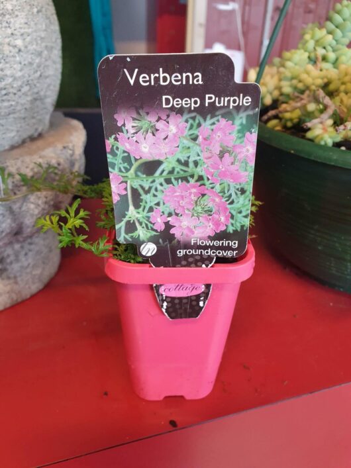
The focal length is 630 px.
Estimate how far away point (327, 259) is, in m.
0.404
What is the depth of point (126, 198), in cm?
29.7
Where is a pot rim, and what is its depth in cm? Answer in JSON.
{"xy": [181, 273], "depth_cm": 30.4}
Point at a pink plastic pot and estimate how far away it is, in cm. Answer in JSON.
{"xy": [179, 338], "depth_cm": 32.6}
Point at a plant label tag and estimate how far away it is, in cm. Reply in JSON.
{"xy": [179, 156], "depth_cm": 29.0}
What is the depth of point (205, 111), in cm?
28.3
